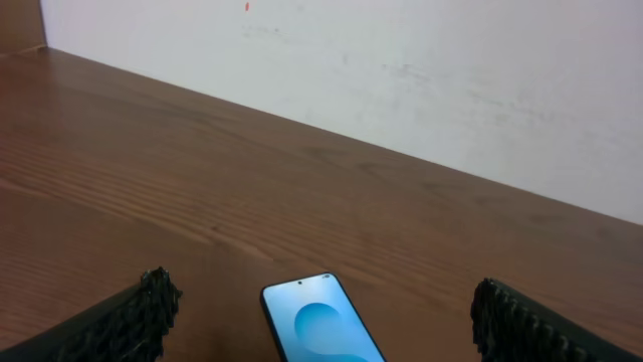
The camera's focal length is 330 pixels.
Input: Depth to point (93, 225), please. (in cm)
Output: That's 29.4 cm.
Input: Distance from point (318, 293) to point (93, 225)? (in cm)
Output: Somewhere around 21.3 cm.
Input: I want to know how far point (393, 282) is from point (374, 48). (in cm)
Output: Around 37.8 cm, point to point.
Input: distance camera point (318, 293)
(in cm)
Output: 28.9 cm, roughly.
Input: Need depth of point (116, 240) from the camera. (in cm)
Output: About 28.7 cm.
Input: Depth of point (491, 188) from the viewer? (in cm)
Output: Roughly 60.2 cm from the viewpoint.
